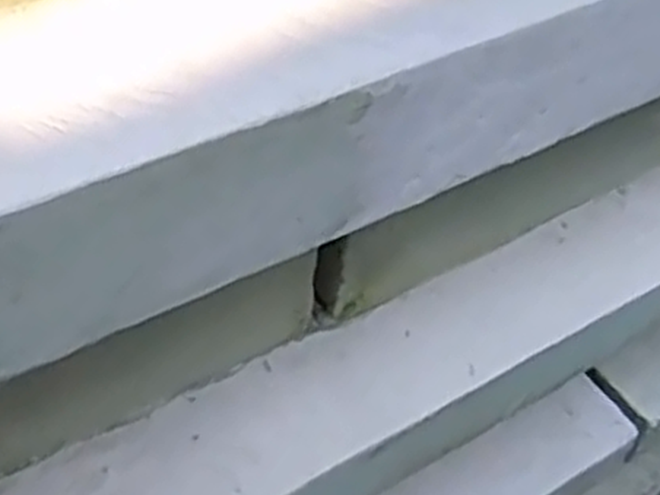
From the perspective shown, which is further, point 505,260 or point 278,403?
point 505,260

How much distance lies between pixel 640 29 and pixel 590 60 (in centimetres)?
2.8

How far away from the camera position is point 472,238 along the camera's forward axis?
613 millimetres

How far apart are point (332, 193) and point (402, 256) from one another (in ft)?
0.785

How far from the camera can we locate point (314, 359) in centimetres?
57.1

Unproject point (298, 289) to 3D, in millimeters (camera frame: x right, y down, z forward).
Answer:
(-18, 25, 555)

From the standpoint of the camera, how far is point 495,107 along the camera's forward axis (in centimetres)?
36.2

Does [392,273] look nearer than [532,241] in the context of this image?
Yes

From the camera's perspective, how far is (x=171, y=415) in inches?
21.28

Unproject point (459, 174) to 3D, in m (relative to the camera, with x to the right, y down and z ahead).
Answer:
(0.053, -0.030, 0.382)

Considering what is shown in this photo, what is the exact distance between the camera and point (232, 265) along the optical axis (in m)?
0.339

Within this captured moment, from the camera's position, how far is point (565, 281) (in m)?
0.625

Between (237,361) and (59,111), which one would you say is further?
(237,361)

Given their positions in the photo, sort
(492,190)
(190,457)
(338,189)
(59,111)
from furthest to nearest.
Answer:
(492,190) → (190,457) → (338,189) → (59,111)

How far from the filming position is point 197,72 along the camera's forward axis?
0.988 feet

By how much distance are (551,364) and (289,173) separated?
346 millimetres

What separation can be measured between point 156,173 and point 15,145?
0.040 meters

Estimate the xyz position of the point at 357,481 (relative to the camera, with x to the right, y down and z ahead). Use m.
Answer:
(0.016, 0.138, 0.558)

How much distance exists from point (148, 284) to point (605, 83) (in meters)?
0.215

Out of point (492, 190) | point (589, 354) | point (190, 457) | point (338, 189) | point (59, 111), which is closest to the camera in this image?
point (59, 111)

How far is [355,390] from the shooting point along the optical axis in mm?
559

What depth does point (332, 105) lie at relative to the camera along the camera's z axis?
0.307 m
